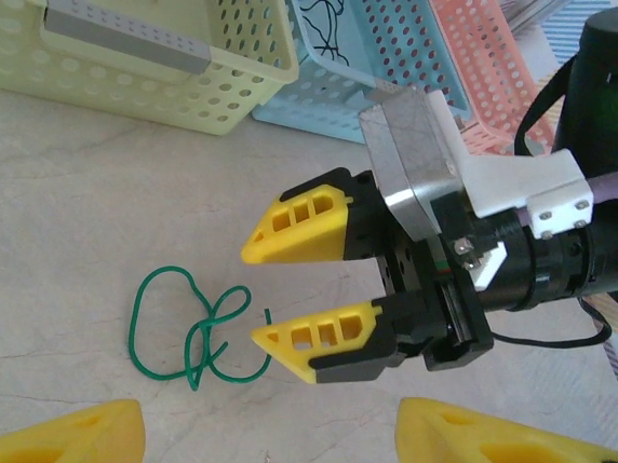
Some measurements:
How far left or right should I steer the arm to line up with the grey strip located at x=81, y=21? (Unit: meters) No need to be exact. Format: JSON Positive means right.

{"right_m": -0.08}

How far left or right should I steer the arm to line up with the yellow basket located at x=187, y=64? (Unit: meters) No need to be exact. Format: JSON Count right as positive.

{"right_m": -0.04}

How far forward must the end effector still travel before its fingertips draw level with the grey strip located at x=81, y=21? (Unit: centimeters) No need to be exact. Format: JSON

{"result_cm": 15}

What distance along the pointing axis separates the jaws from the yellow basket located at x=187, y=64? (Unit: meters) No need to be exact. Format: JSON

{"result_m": 0.18}

